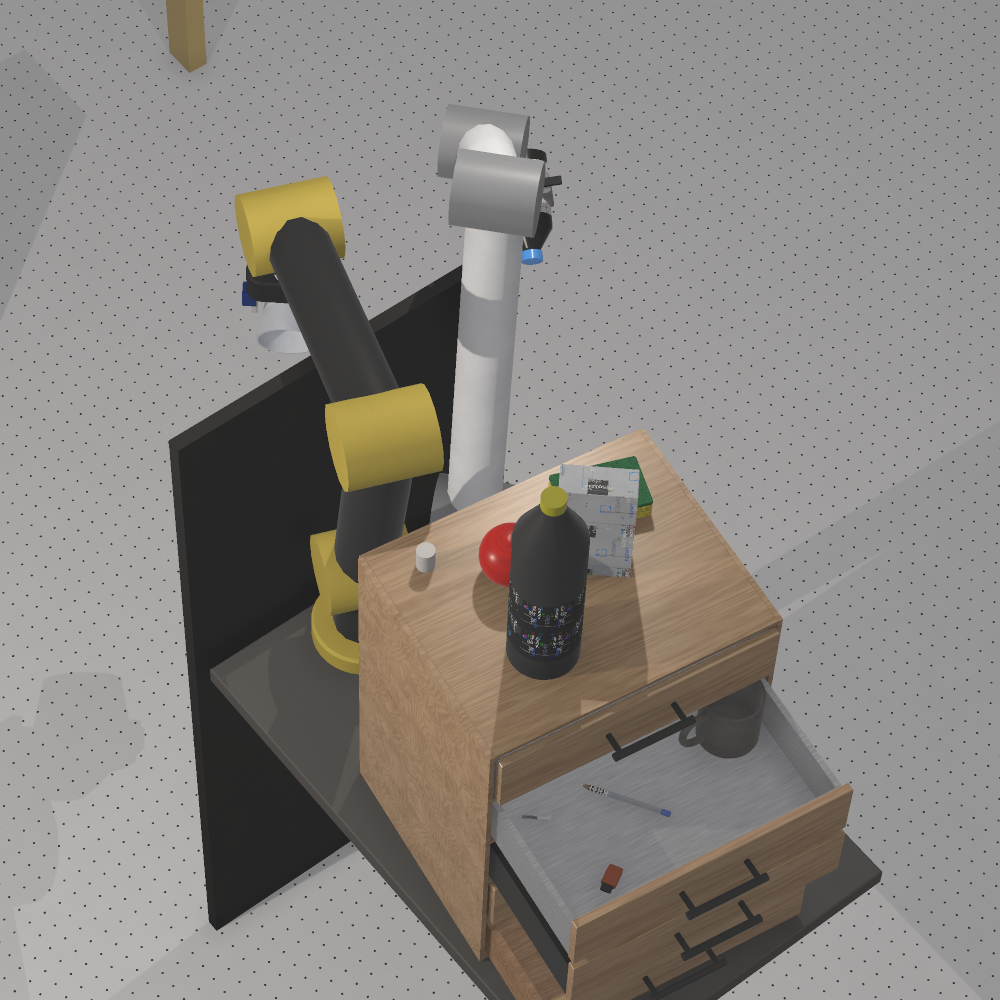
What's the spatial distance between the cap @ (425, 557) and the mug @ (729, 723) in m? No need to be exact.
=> roughly 0.4 m
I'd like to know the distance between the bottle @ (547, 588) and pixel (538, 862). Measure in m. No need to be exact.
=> roughly 0.4 m
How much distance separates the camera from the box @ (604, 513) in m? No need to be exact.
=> roughly 4.1 m
